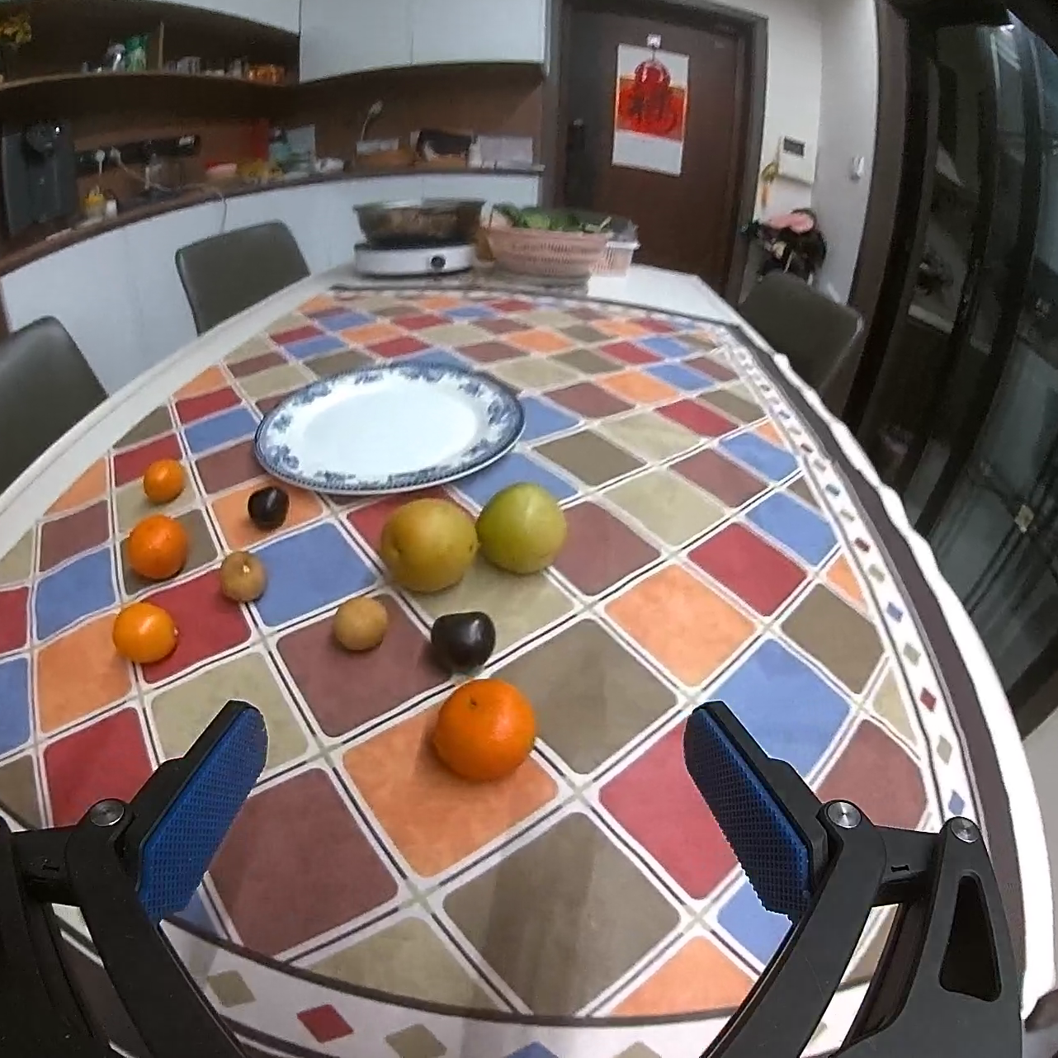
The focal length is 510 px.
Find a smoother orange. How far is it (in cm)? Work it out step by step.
Location: (484, 735)
Edge pixels: (453, 772), (516, 688)
Apparent size = √((516 - 453)² + (772 - 688)²) = 105 px
Physical size ≈ 4.1 cm
Distance from the camera = focal length · physical size / apparent size = 510 · 4.1 / 105 = 19.9 cm
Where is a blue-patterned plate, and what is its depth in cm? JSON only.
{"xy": [401, 426], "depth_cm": 40.7}
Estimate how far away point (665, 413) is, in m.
0.450
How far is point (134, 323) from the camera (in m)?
0.967
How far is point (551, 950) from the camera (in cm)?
14.2
